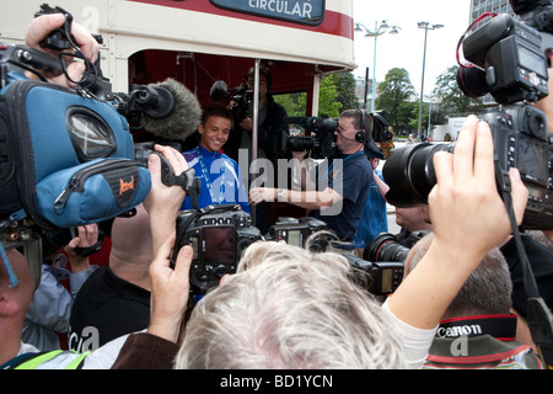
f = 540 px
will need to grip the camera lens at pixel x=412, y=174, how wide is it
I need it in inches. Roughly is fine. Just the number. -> 3
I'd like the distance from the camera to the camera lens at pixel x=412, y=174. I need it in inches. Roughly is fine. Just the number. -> 25
